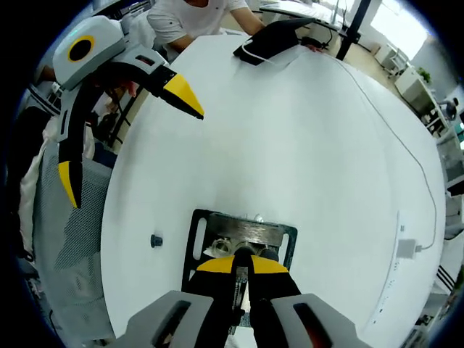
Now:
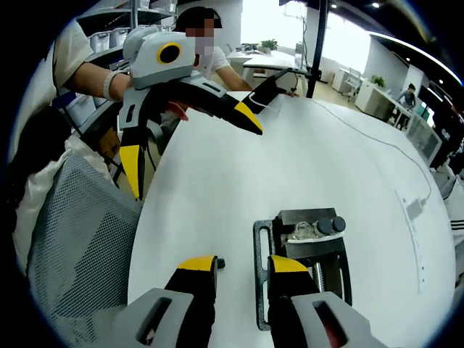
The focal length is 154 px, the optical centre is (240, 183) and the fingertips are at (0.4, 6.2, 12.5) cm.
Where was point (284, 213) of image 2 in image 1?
[213, 219]
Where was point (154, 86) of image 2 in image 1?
[84, 79]
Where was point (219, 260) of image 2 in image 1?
[157, 239]
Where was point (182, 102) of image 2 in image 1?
[122, 80]
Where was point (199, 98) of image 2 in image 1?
[133, 75]
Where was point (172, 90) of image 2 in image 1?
[110, 71]
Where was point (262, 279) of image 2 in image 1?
[190, 266]
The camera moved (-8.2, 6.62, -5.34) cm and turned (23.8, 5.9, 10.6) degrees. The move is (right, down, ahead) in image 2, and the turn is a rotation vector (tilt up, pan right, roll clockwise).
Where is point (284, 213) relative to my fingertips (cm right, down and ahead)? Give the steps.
In image 1: (213, 219)
Lens distortion: small
With the camera's turn undone = (213, 219) rotated by (-23.8, -5.9, -10.6) degrees = (204, 308)
Parallax in y = 308 − 213 = 95 px
Pixels from centre = 308 − 183 = 125 px
Depth = (focal length × move down − pixels from centre × move ahead) / parallax = (154 × 6.62 − 125 × (-5.34)) / 95 = (1019.48 − (-667.5)) / 95 = 1686.98 / 95 = 17.8 cm
Right of the camera ≈ 5.4 cm
Down from the camera ≈ 3.6 cm
From the fingertips = (right, down, depth) − fingertips = (5.4, 3.6, 17.8) − (0.4, 6.2, 12.5) = (5.0, -2.6, 5.3) cm
If I closed now, would that point be between the fingertips? no
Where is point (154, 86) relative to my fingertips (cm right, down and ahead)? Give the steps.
In image 1: (84, 79)
Lens distortion: too large to triangulate
Depth by eye ≈ 13.2 cm
Right of the camera ≈ -10.1 cm
Down from the camera ≈ -11.3 cm
From the fingertips = (right, down, depth) − fingertips = (-10.1, -11.3, 13.2) − (0.4, 6.2, 12.5) = (-10.5, -17.5, 0.7) cm
If I closed now, would that point be between the fingertips? no
